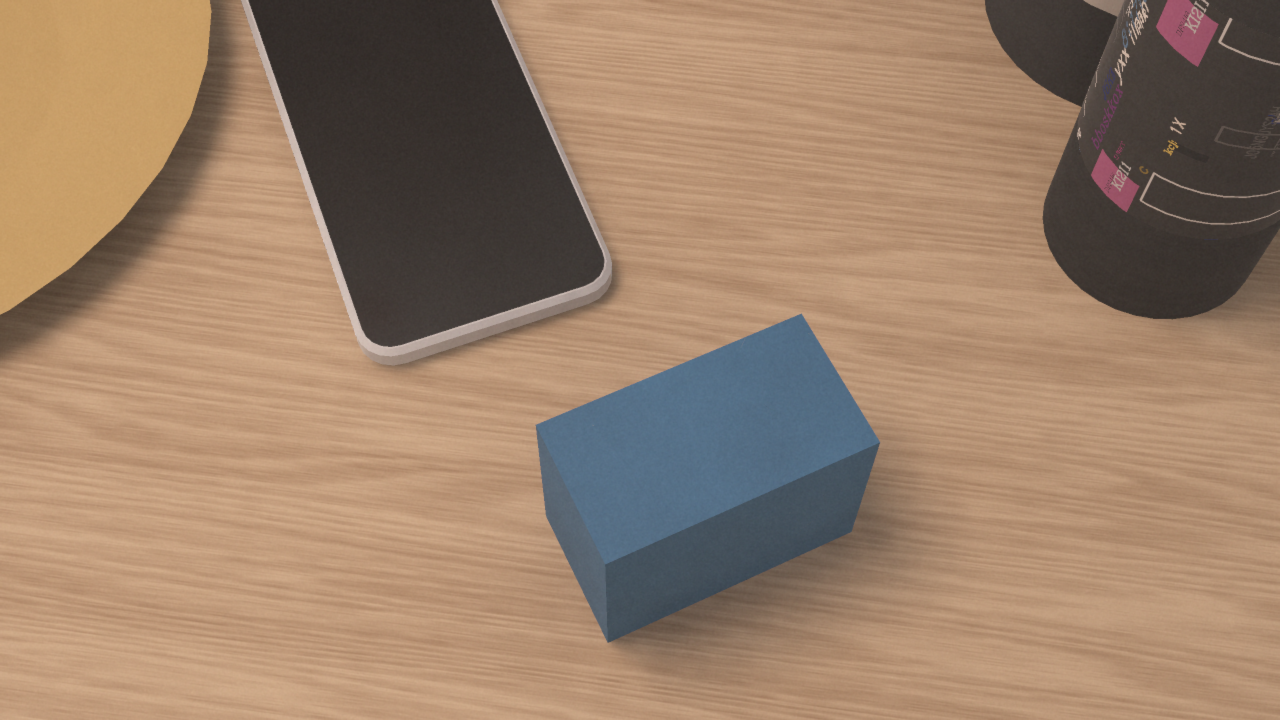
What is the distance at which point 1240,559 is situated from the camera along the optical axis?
0.401 m

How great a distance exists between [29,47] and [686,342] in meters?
0.219

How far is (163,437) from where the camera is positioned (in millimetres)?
415

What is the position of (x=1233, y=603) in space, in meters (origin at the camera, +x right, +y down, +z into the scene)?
(0.148, 0.061, 0.395)

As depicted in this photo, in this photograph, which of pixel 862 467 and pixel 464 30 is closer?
pixel 862 467

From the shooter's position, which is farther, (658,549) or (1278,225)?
(1278,225)

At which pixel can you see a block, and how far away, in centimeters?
[705,475], 35.4 centimeters

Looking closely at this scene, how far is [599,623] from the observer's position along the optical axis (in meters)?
0.389

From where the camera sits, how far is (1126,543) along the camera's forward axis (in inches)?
15.86

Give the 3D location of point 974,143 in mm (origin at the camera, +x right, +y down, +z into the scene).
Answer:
(98, -63, 463)

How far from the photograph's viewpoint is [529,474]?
1.348ft

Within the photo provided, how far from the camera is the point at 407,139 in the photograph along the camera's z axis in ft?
1.484

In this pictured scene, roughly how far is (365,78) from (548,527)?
0.491 ft

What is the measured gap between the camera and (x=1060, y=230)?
0.436m

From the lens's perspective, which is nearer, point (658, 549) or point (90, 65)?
point (658, 549)

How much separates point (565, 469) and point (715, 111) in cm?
15.6

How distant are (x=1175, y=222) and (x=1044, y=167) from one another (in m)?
0.068

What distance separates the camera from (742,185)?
456 millimetres
